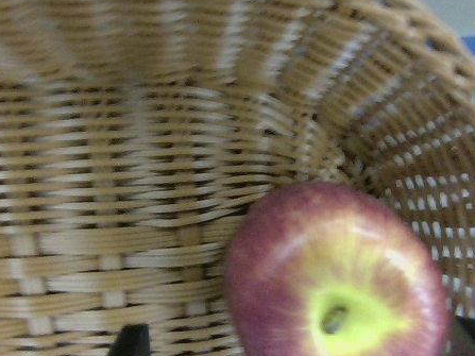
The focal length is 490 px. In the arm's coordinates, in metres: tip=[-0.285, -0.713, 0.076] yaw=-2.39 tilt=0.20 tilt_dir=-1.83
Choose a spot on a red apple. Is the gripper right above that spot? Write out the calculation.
Red apple: at (337, 298)
Going straight down, the gripper lands at: (294, 329)
Gap right in the image ≈ 0.015 m
Gap up in the image ≈ 0.010 m
Image right, in the arm's axes = (cos(yaw), sin(yaw)) = (cos(-2.39), sin(-2.39)) = (-0.731, -0.683)
Image up, in the arm's axes = (-sin(yaw), cos(yaw)) = (0.683, -0.731)
Move = gap right × image right + gap up × image up = 0.015 × (-0.731, -0.683) + 0.010 × (0.683, -0.731) = (-0.004, -0.018) m
Goal = tip + move = (-0.285, -0.713) + (-0.004, -0.018) = (-0.289, -0.731) m
Distance to move = √((-0.004)² + (-0.018)²) = 0.018 m
Lined up (within 0.02 m)? 0.018 < 0.02, so yes
